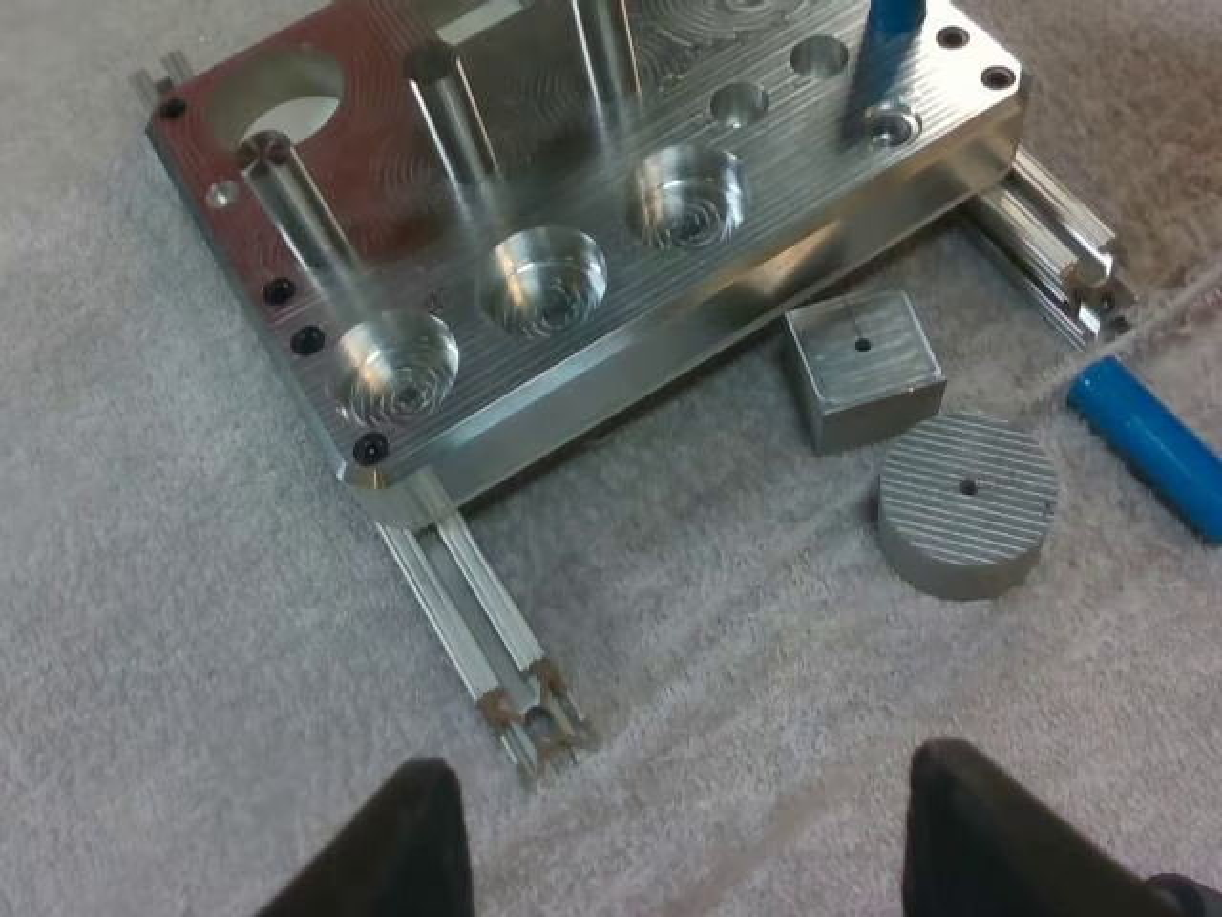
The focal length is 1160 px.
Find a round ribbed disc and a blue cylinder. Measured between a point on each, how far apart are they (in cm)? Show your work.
Round ribbed disc: at (969, 482), depth: about 33.6 cm
Blue cylinder: at (1165, 453), depth: about 34.6 cm
Gap in the image plane: about 6.1 cm
Depth gap = 34.6 - 33.6 = 1.0 cm
Straight-line distance = sqrt(gap in the image plane^2 + depth gap^2) = sqrt(6.1^2 + 1.0^2) = 6.2 cm
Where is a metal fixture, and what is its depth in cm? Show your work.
Pixel: (1037, 230)
Edge pixels: (989, 190), (1124, 316)
Size in the image = sqrt((1124 - 989)^2 + (316 - 190)^2) = 185 px
Real size: about 6.0 cm
Depth = focal length * real size / size in the image = 1160 * 6.0 / 185 = 37.6 cm
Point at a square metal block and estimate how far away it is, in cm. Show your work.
Pixel: (867, 371)
Edge pixels: (796, 386), (930, 348)
Size in the image = sqrt((930 - 796)^2 + (386 - 348)^2) = 139 px
Real size: about 4.2 cm
Depth = focal length * real size / size in the image = 1160 * 4.2 / 139 = 35.1 cm
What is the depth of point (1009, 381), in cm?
38.0
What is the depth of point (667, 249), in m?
0.352
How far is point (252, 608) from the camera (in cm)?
38.0
